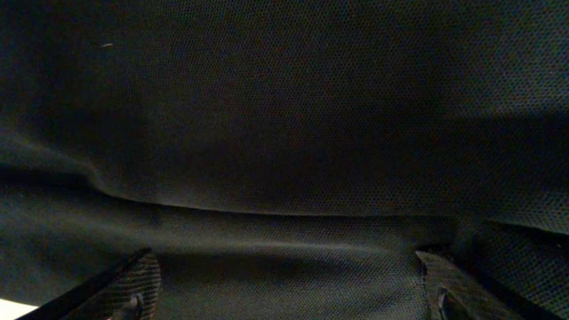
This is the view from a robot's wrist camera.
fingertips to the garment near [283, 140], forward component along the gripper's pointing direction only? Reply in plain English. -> It's 1.8 centimeters.
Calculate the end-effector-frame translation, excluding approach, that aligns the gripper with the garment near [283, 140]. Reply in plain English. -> The offset is 0.0 centimeters to the right and 3.7 centimeters up.
